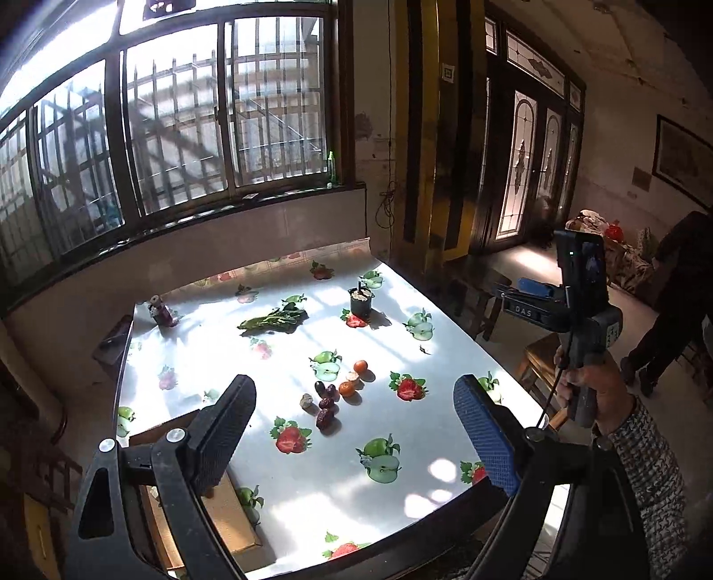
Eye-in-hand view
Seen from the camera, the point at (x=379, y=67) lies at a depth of 1.15 m.
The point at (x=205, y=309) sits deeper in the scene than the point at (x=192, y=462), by 0.71 m.
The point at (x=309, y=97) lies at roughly 1.22 m from the camera.
